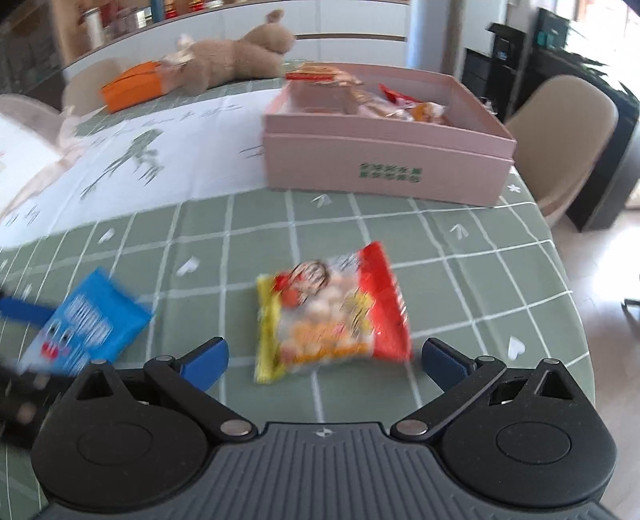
**Where along the depth axis is point column 282, row 75, counting from the camera (m)?**
~0.474 m

**Where along the depth axis is point column 375, row 216, counting from the camera (m)?**
~0.217 m

**Where along the depth axis is point column 232, row 228, counting from the camera (m)?**
~0.211 m

**Where along the depth axis is point column 531, row 315, counting from the camera (m)?**
~0.161 m

**Where along the depth axis is point column 143, row 222, counting from the camera (m)?**
~0.220 m

**Where along the depth axis is point column 437, row 56, counting from the camera (m)?**
~2.290 m

**What's the depth of point column 491, row 171 in this frame (m)?**
~0.200 m

**Measure how far point column 143, row 222 and point column 437, row 56 are from each other. Give it in m.**
~3.243 m

